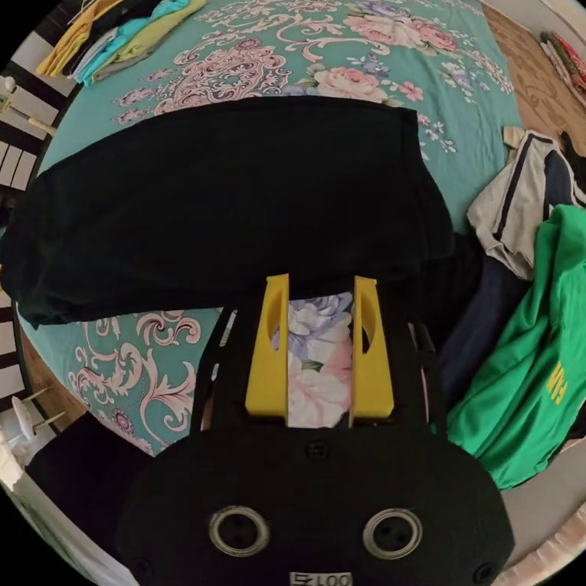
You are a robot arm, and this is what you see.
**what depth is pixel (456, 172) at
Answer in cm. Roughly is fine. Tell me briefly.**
20cm, roughly.

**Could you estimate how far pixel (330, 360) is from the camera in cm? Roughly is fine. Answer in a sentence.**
That's 23cm.

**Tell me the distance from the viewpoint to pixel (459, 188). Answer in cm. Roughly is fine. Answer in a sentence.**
I'd estimate 21cm.

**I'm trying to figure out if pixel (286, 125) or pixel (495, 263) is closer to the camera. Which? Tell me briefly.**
Closer: pixel (495, 263)

